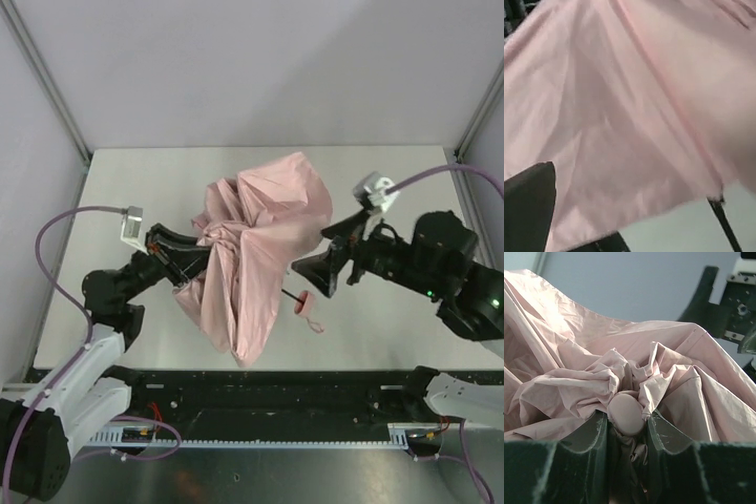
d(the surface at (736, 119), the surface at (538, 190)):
4.3 inches.
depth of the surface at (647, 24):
7.6 inches.
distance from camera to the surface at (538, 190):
5.2 inches.
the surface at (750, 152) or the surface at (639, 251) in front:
The surface at (750, 152).
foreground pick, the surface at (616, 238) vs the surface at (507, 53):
The surface at (507, 53).
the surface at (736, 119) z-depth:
8.1 inches.
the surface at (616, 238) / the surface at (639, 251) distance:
1.5 inches.
